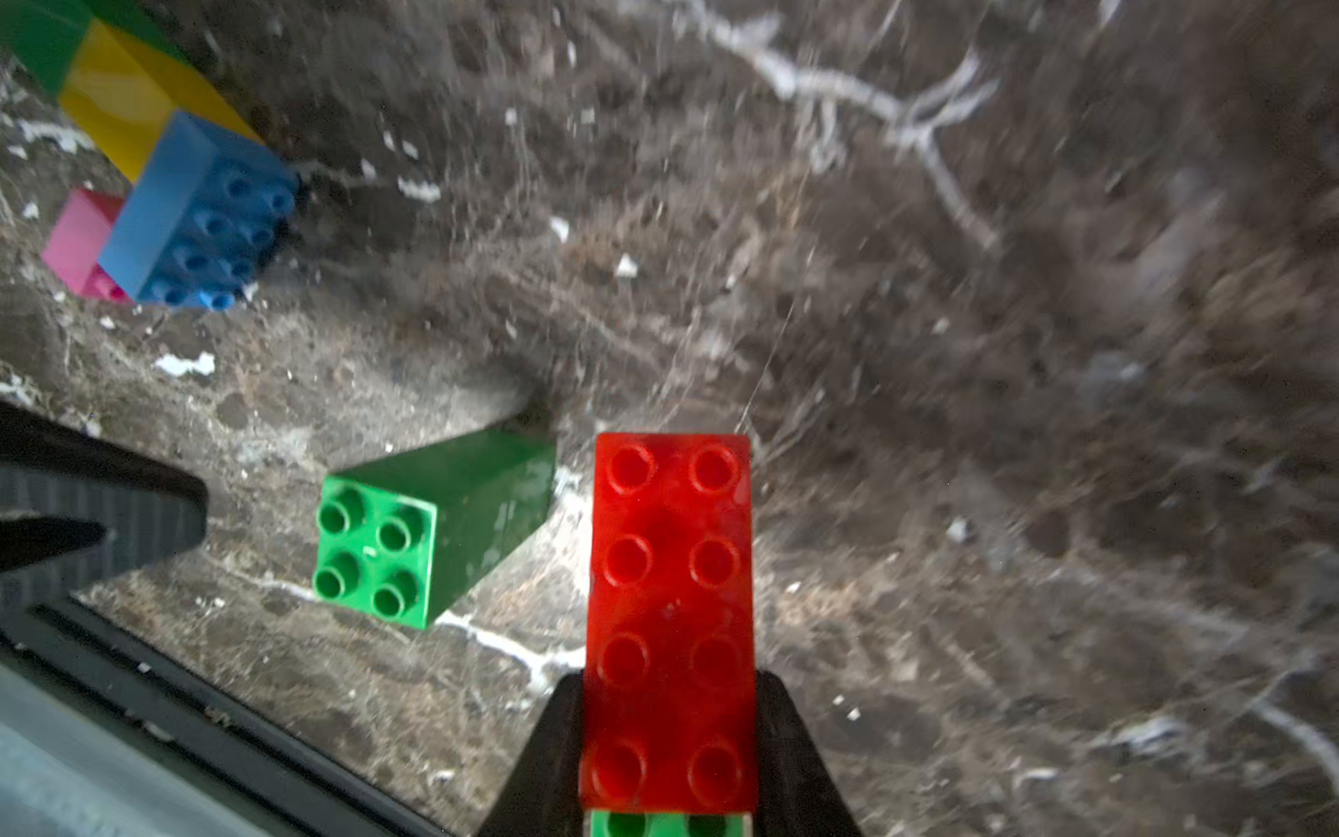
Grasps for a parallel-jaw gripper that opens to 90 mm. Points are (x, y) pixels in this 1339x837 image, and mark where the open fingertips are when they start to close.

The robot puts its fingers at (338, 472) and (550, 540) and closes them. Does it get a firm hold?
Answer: Yes

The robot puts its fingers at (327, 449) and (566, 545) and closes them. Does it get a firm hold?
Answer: Yes

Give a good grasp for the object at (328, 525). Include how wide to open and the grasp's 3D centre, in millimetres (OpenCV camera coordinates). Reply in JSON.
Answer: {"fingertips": [[343, 395], [525, 646]], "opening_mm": 89, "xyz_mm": [-69, 26, 142]}

